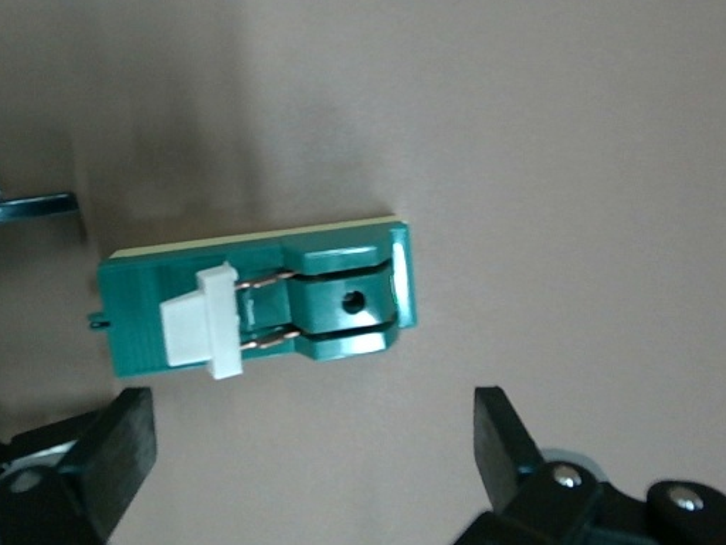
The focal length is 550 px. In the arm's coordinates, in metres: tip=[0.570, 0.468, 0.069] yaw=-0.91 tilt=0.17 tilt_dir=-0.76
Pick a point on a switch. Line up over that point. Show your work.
Switch: pixel (258, 300)
Going straight down, the gripper lands at: (301, 361)
Gap right in the image ≈ -0.016 m
Gap up in the image ≈ 0.022 m
Image right, in the arm's axes = (cos(yaw), sin(yaw)) = (cos(-0.91), sin(-0.91)) = (0.614, -0.790)
Image up, in the arm's axes = (-sin(yaw), cos(yaw)) = (0.790, 0.614)
Move = gap right · image right + gap up · image up = -0.016 · (0.614, -0.790) + 0.022 · (0.790, 0.614) = (0.008, 0.026) m
Target = tip + move = (0.570, 0.468) + (0.008, 0.026) = (0.578, 0.494) m
Distance to move = √(0.008² + 0.026²) = 0.027 m
Already lined up (within 0.02 m)? 0.027 ≥ 0.02, so no
